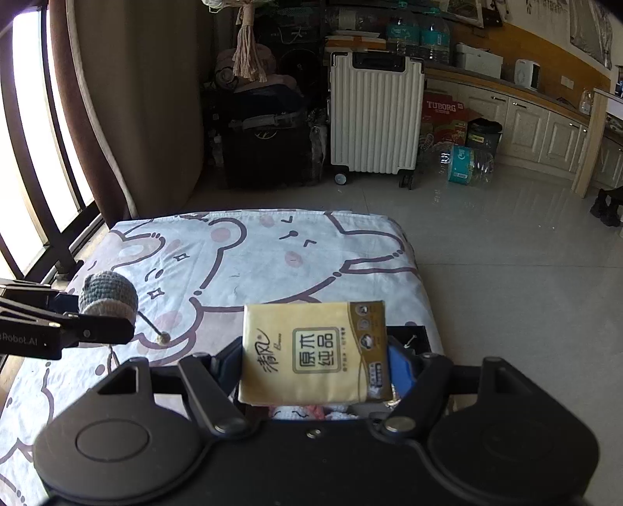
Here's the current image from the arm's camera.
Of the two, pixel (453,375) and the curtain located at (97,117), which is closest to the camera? pixel (453,375)
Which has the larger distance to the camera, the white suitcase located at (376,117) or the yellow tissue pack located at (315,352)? the white suitcase
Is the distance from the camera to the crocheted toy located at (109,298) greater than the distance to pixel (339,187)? nope
